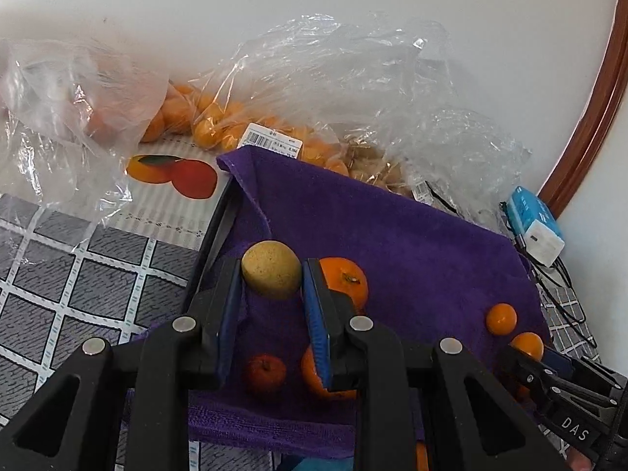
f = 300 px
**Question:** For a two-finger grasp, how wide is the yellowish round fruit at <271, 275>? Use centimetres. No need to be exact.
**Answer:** approximately 2cm

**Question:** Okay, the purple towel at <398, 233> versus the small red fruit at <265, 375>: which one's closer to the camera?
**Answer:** the small red fruit

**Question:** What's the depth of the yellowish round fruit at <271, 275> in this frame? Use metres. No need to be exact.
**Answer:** approximately 0.11m

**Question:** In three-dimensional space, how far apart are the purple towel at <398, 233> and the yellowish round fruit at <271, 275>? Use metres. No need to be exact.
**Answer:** approximately 0.20m

